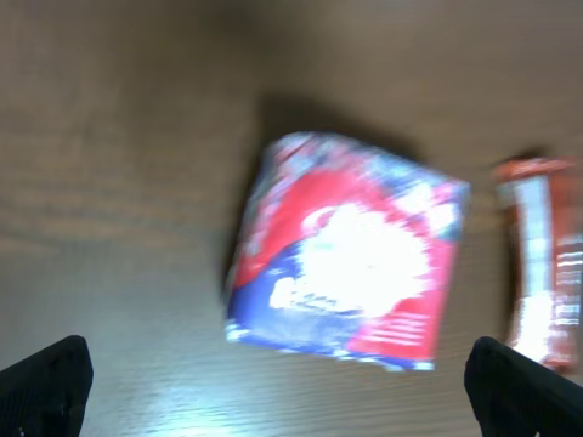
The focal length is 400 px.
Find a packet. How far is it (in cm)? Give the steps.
Pixel: (340, 272)
Edges: (324, 354), (365, 145)
Size in the image = √((365 - 324)² + (354 - 145)²) = 213 px
Real size ≈ 12.0 cm
Depth = focal length · real size / size in the image = 400 · 12.0 / 213 = 22.5 cm
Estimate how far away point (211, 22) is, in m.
0.254
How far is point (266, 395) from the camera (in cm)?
27.3
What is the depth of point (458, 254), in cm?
30.5
